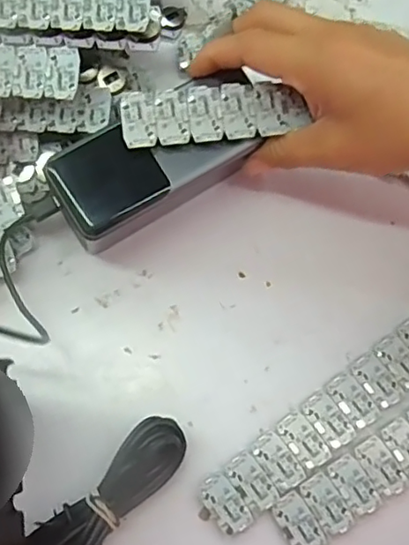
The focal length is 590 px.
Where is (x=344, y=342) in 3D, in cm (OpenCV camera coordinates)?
(8.1, 4.1, 35.2)

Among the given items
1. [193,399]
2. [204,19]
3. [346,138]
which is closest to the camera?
[346,138]

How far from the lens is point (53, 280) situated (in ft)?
1.150

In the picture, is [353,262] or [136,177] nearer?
[136,177]

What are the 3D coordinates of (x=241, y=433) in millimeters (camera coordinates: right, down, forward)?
(20, 90, 335)

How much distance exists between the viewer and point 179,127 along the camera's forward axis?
313mm

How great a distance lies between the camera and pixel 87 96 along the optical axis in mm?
337

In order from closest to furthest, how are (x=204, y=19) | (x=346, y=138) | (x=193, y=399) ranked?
(x=346, y=138), (x=193, y=399), (x=204, y=19)

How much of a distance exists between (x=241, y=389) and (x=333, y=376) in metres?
0.053

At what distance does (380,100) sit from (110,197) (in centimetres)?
14.6

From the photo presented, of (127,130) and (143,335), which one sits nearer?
(127,130)

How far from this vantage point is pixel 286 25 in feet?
0.986

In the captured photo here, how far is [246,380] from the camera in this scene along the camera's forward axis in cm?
34.4

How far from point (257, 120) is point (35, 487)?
0.746 ft

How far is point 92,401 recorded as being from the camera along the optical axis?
1.084 feet

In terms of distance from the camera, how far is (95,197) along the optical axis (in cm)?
31.9

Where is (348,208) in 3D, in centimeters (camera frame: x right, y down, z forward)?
(9.0, -4.0, 37.4)

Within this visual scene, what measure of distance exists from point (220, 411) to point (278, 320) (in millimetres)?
63

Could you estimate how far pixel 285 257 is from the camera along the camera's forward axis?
362 mm

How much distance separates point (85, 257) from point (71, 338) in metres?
0.050

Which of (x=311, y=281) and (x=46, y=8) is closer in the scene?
(x=46, y=8)

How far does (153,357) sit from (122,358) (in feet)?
0.061

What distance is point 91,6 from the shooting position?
315 mm
